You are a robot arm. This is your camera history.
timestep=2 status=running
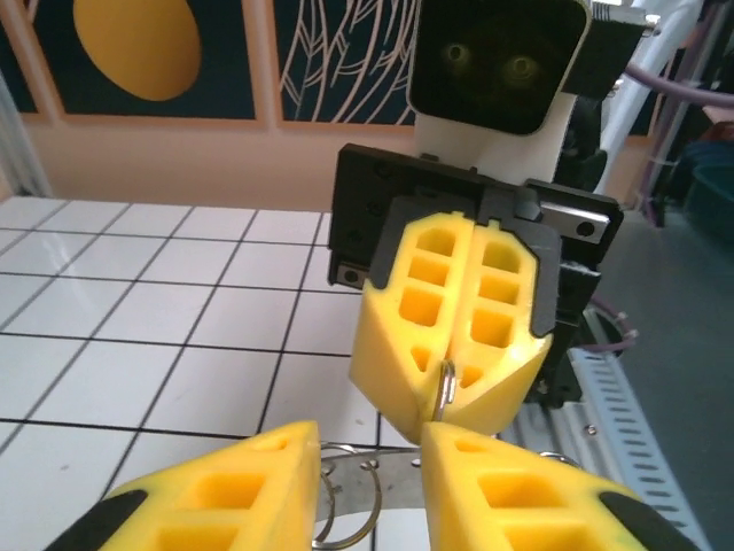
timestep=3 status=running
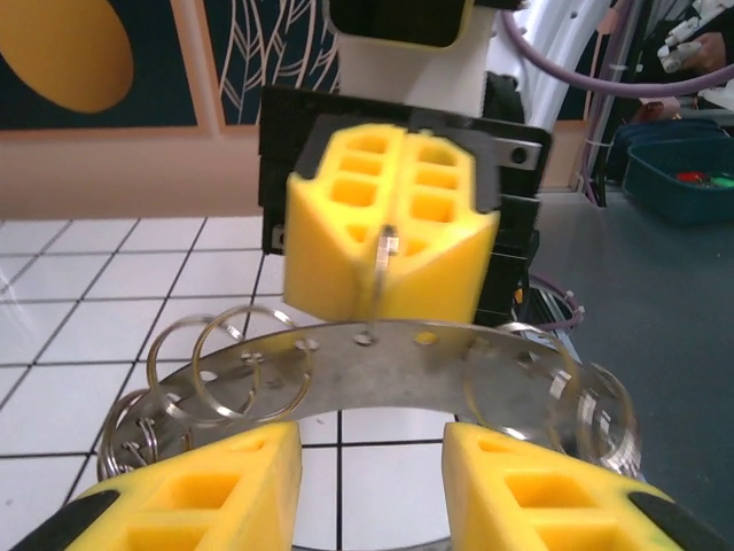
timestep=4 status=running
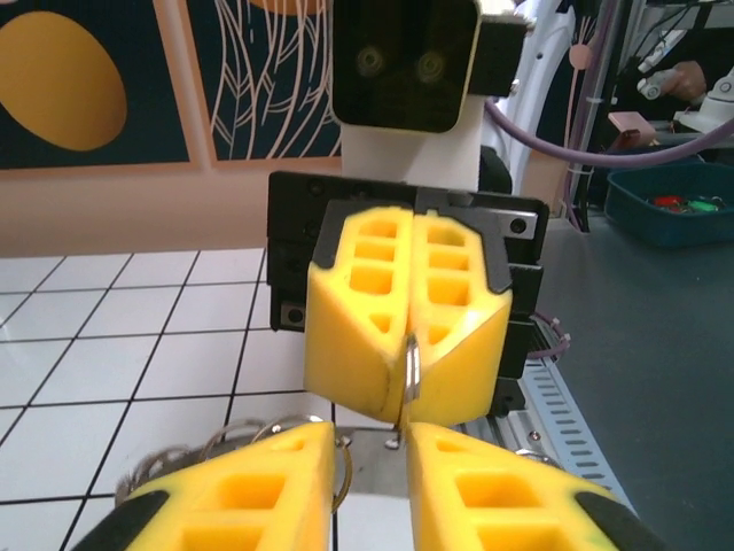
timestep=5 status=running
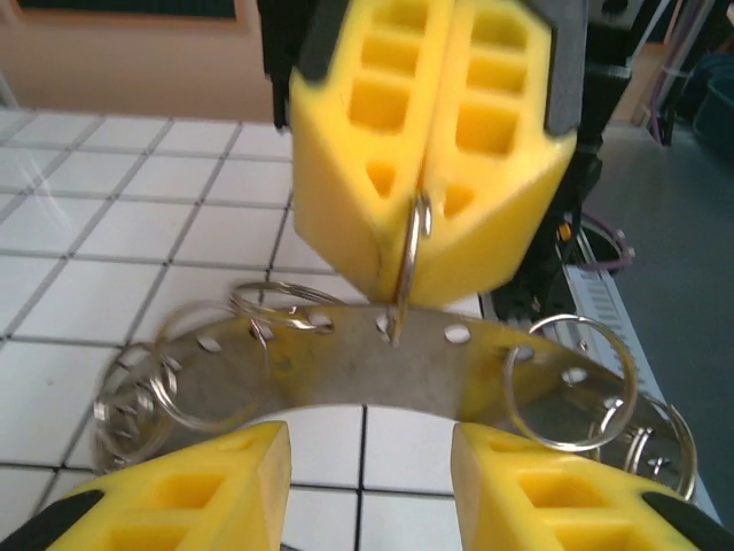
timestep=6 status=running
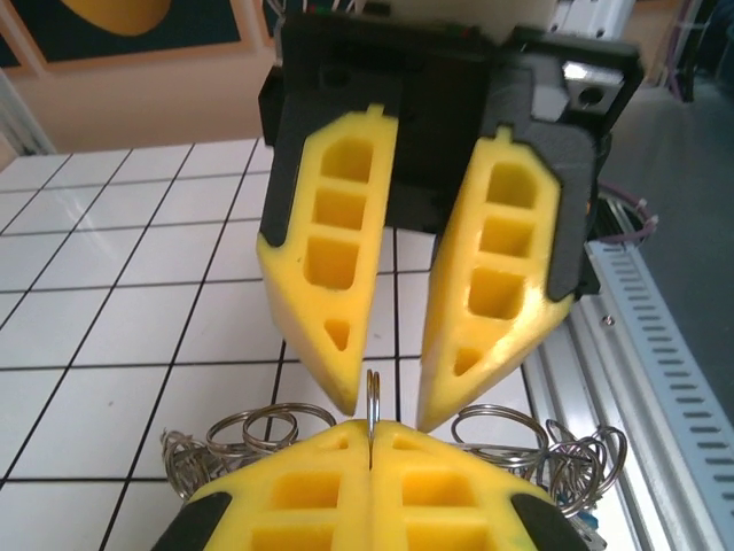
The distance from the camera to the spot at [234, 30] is 0.642 meters.
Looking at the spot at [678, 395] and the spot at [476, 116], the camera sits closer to the spot at [476, 116].
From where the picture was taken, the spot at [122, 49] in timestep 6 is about 0.666 meters away.
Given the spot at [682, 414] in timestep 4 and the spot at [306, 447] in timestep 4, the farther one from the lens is the spot at [682, 414] in timestep 4.
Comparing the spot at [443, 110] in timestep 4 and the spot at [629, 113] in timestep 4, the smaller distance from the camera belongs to the spot at [443, 110] in timestep 4.
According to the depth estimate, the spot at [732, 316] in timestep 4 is 0.539 meters from the camera.
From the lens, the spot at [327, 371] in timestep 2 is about 0.431 meters away.
